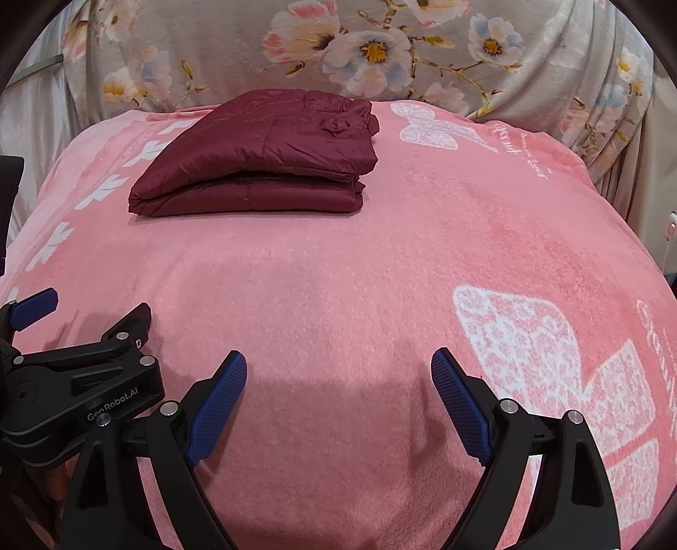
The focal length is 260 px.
How far into the scene is the point at <247, 381>, counting from the camera?

Somewhere near 12.8 cm.

Now find how far the point at <267, 454> is from the point at <207, 82>.

Approximately 76.5 cm.

Is the point at <487, 324> in front of the point at <335, 439>, as seen from the camera? Yes or no?

No.

how far away is the point at <207, 82> from the camera in this shot

45.9 cm, roughly.

I want the one farther from the camera, the point at <267, 454> or the point at <256, 162>.

The point at <256, 162> is deeper.

How much distance separates the camera from the point at <156, 392>?

The depth is 8.5 cm.

